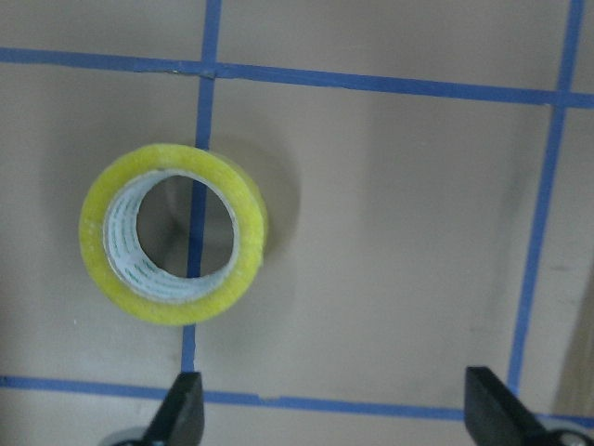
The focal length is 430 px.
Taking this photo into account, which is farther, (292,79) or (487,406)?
(292,79)

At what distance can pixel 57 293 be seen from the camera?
0.312 meters

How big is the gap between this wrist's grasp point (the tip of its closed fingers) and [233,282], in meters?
0.115

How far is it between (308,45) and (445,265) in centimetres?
17.8

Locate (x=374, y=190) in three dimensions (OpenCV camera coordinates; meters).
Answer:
(0.053, -0.024, 0.300)

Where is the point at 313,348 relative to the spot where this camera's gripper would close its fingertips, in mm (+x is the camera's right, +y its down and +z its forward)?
(-1, 34, 157)

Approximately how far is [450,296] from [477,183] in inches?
3.26

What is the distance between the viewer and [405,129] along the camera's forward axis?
294mm

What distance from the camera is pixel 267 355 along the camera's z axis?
31.8 centimetres

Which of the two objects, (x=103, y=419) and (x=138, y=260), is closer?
(x=138, y=260)

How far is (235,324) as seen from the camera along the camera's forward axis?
31.5 cm

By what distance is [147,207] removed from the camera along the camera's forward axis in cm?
30.3

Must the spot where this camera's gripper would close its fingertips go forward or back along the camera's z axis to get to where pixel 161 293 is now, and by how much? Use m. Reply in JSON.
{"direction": "forward", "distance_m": 0.112}

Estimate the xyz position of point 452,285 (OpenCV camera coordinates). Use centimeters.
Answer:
(11.1, 4.4, 30.9)

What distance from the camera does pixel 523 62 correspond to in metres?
0.287

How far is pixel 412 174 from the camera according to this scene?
298 mm

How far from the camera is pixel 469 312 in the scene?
31.2 cm

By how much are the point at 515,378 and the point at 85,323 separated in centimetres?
32.0

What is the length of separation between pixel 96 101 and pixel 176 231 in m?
0.103

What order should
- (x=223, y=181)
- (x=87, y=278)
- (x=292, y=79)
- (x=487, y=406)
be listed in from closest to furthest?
(x=487, y=406) < (x=223, y=181) < (x=292, y=79) < (x=87, y=278)

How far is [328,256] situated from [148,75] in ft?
0.572

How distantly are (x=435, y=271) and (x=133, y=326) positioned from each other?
223mm

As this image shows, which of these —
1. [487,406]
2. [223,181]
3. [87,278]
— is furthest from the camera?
[87,278]

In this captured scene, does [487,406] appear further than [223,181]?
No

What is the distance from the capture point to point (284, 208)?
30.2 centimetres

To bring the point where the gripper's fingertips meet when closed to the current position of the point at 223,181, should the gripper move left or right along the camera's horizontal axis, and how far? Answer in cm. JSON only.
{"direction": "left", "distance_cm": 5.5}

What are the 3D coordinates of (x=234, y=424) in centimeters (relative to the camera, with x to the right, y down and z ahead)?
(-4.8, 15.1, 32.6)
